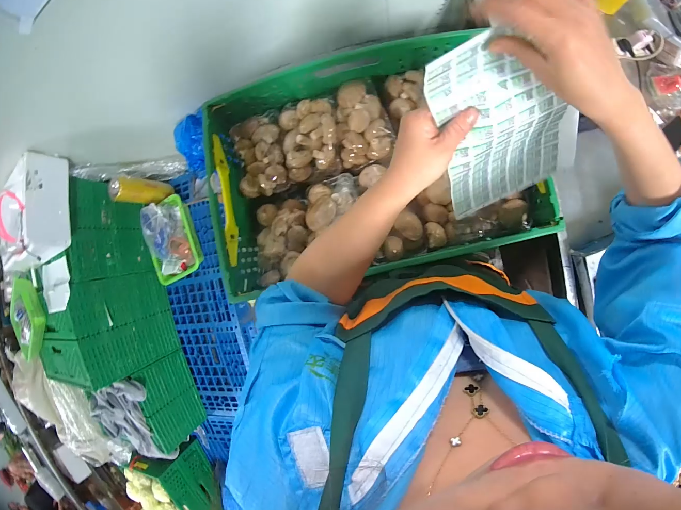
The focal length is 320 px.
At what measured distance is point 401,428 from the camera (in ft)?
0.580

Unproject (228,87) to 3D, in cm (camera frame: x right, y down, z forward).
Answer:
(-36.9, -50.1, 84.3)

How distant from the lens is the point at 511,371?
17.9 cm

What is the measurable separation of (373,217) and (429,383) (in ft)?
0.544

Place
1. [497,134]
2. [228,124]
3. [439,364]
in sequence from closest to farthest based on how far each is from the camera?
[439,364] < [497,134] < [228,124]

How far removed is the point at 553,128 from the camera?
0.988ft

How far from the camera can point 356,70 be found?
568 mm

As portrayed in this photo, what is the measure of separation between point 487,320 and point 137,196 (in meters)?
1.555

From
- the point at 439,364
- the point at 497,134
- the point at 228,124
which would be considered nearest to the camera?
the point at 439,364

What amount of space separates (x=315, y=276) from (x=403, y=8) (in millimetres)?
738

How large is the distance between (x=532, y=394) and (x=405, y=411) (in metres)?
0.084

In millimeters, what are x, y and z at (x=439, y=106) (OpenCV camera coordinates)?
(81, -128, 240)

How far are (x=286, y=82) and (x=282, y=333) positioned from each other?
498mm

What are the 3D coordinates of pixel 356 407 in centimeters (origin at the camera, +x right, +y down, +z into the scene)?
(0.7, 11.1, 21.2)

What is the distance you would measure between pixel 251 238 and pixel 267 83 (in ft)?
1.078

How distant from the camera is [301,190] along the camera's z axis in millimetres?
705

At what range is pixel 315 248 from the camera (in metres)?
0.340

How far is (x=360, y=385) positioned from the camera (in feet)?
0.765

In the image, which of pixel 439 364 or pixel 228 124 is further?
pixel 228 124

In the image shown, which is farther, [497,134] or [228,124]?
[228,124]

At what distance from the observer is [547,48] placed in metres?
0.134

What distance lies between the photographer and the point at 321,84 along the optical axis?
601mm

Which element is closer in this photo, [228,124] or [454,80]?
[454,80]
